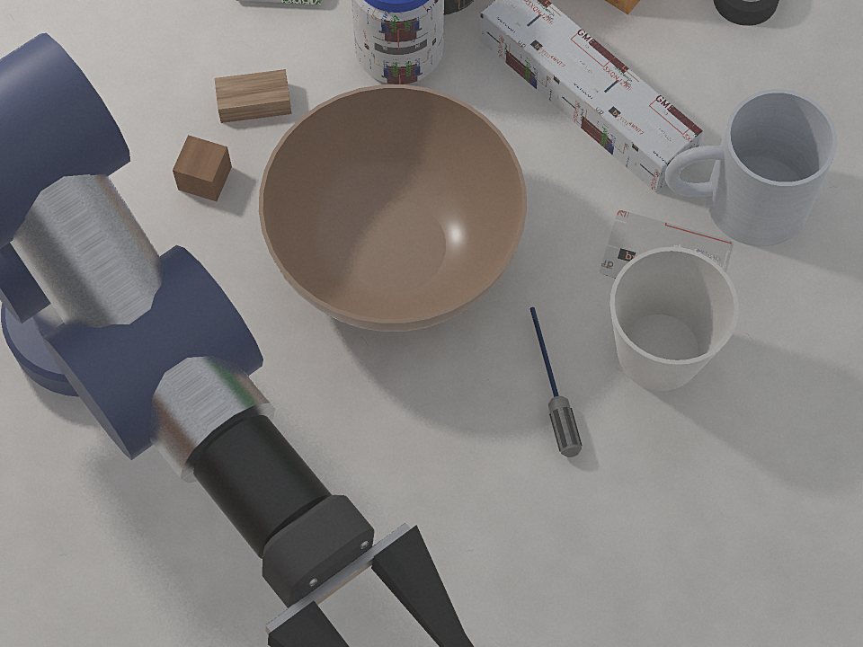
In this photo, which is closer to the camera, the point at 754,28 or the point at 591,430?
the point at 591,430

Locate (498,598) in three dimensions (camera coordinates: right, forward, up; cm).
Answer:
(4.5, 115.1, -18.3)

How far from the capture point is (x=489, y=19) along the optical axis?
1284 mm

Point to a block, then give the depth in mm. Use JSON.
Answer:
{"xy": [253, 96], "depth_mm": 1280}

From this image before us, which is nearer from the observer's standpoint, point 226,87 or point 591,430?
point 591,430

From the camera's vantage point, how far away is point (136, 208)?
1.27m

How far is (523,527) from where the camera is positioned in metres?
1.17

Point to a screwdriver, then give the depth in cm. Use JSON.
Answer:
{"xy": [559, 407], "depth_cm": 118.8}

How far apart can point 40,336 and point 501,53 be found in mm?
404

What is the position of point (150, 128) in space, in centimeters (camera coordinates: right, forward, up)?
(-21.0, 129.2, 14.6)

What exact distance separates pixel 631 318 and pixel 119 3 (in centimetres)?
46.9

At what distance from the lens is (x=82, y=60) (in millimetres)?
1316

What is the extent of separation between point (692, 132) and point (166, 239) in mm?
388

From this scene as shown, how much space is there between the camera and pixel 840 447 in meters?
1.19

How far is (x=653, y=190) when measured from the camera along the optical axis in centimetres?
127.0

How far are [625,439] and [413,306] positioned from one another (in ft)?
0.58

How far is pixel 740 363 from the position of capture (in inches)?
47.92

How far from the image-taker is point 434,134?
1246 mm
